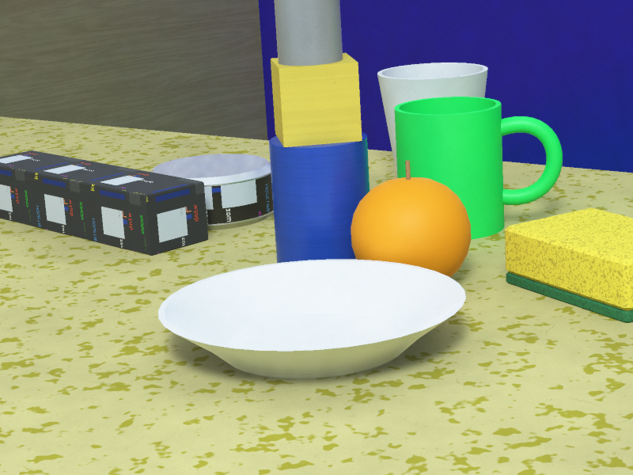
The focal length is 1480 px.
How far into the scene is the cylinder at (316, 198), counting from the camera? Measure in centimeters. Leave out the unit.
81.7

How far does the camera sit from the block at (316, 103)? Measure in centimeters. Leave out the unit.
81.1

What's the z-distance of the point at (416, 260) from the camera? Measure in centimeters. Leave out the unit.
77.7

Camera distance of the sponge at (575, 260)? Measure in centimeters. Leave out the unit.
75.4

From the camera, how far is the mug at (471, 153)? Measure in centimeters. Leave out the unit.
89.1

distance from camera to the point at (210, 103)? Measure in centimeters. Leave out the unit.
479.0

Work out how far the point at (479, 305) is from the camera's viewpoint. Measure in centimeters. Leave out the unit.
77.2

